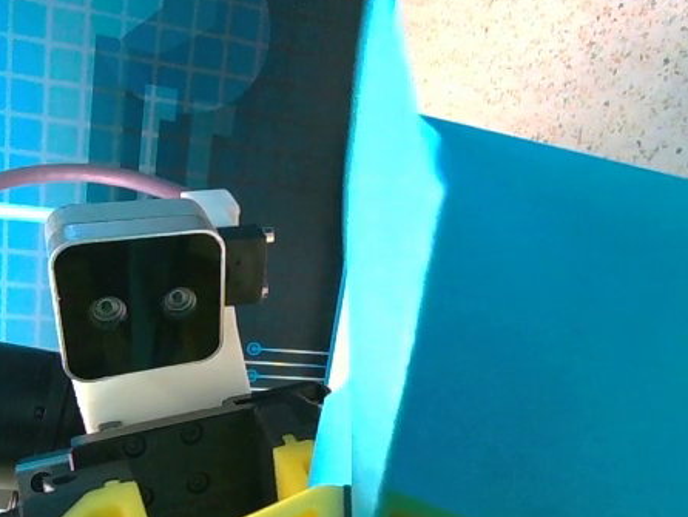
How far does the camera sit from the spot at pixel (110, 312)? Answer in cm. Digits only. 15.8
If I'm looking through this camera, how far away is the spot at pixel (677, 42)? Answer in cm. Digits only. 27.7
Tell me if the spot at pixel (279, 496) is beyond 30cm from the camera. Yes or no? no
What is the direct line distance between the spot at pixel (554, 116) and the spot at pixel (164, 158)? Answer in cm. Digits only. 44.7
Need depth of the spot at pixel (164, 158) from the camera. Answer in cm. Digits only. 67.0
What's farther from the viewpoint: the spot at pixel (193, 417) or the spot at pixel (182, 175)? spot at pixel (182, 175)
Does the spot at pixel (554, 116) lie beyond 70cm of the camera? Yes or no? no
